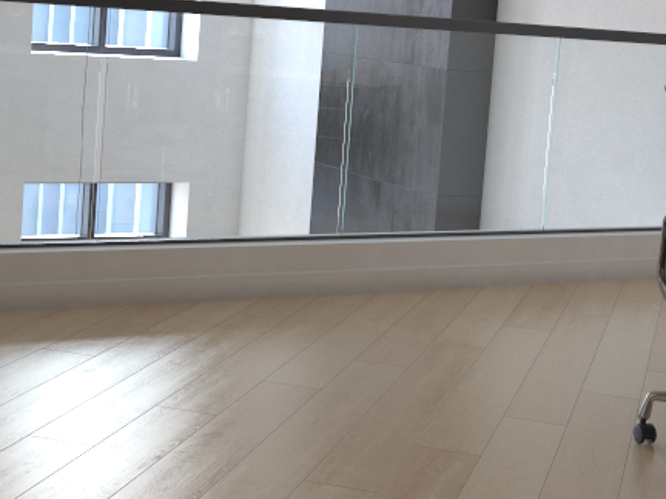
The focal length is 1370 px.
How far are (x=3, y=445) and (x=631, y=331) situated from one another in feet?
8.33

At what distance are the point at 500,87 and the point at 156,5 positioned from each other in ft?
5.18

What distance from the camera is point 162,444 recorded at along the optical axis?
11.4 feet

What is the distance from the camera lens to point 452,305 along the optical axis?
17.4 feet

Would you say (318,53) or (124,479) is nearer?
(124,479)

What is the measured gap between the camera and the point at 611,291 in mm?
5785

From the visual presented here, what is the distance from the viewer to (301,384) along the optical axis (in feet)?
13.4

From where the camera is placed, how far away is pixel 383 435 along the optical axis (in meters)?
3.68

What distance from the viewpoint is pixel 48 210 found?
4.83 meters

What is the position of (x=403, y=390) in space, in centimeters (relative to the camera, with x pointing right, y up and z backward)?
(21, -42, -411)

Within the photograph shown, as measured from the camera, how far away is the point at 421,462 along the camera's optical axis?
3.48 metres

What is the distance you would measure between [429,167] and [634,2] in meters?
1.91

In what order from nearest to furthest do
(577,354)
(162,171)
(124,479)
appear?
(124,479) → (577,354) → (162,171)

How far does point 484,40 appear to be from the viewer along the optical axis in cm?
559

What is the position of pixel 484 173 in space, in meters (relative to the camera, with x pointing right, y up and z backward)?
(0.64, 0.32, -5.72)

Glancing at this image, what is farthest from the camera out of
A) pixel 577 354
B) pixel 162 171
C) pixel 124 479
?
pixel 162 171

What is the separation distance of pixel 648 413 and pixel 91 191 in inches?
85.3

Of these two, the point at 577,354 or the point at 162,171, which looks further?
the point at 162,171

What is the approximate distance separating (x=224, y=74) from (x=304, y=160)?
0.49 m

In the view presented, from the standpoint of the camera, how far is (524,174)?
19.1 ft

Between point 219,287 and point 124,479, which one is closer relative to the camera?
point 124,479

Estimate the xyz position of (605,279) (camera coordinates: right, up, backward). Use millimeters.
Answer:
(1196, -130, -6014)

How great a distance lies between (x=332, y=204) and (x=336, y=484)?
2.22 m
